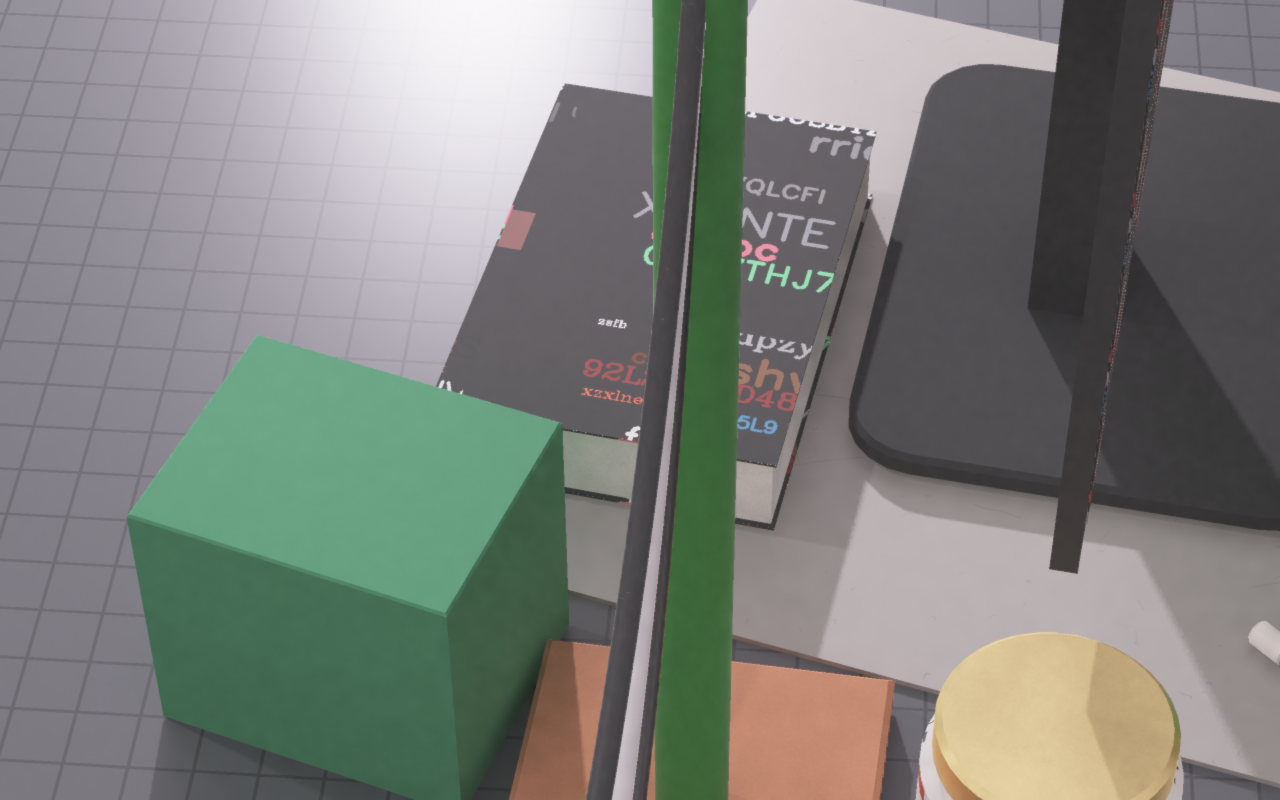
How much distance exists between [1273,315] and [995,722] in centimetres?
31.3

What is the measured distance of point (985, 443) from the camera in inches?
40.84

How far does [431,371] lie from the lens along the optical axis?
3.547ft

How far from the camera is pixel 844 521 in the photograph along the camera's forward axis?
102.6 cm

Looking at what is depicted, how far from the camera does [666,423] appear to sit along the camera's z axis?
0.719 metres

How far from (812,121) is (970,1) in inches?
5.50

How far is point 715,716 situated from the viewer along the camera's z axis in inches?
34.57

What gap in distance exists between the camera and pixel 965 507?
3.380 feet

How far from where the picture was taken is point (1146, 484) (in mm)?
1023

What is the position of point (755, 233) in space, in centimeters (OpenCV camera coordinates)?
(4.1, -6.0, 108.1)

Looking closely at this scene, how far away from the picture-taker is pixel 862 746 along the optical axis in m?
0.942

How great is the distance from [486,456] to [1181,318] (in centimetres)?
29.3

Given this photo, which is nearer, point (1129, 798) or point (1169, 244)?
point (1129, 798)

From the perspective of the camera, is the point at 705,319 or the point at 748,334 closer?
the point at 705,319

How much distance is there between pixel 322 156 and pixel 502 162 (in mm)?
70

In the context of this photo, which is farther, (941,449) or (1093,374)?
(941,449)

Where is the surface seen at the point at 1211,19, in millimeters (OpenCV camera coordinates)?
(231, -154, 1221)
